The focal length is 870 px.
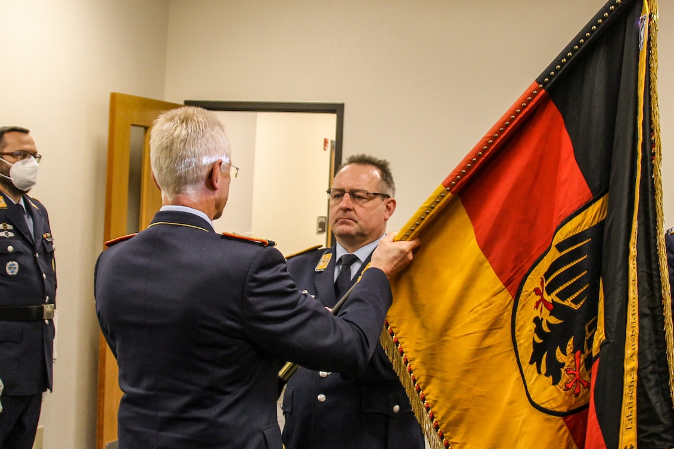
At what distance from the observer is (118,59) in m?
4.99

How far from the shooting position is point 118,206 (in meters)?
4.76

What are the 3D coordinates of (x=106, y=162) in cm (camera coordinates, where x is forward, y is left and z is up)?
(486, 123, 33)

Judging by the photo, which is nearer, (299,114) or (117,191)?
(117,191)

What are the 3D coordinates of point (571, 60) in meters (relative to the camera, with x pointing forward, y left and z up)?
(1.80, -0.49, 0.35)

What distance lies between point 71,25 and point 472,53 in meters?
2.13

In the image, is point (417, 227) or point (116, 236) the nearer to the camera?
point (417, 227)

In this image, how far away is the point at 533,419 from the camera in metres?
1.80

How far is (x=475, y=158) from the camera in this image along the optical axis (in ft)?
6.17

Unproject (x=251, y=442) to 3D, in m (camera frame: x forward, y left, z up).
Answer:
(1.70, 0.16, -0.42)

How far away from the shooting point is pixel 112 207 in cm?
470

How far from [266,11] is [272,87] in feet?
1.49

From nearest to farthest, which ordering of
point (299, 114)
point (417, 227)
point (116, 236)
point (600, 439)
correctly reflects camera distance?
point (600, 439) < point (417, 227) < point (116, 236) < point (299, 114)

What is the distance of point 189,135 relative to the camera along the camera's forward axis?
1733 millimetres

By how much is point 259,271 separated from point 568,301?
0.66 m

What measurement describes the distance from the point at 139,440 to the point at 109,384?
3192mm

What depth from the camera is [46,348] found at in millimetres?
3507

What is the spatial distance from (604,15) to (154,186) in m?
3.66

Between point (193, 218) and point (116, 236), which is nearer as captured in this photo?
point (193, 218)

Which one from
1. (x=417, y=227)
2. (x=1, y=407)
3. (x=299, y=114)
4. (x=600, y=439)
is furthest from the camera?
(x=299, y=114)

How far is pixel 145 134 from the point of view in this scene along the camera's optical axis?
512cm

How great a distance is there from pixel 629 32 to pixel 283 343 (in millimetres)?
939

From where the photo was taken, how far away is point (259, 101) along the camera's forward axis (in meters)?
5.27
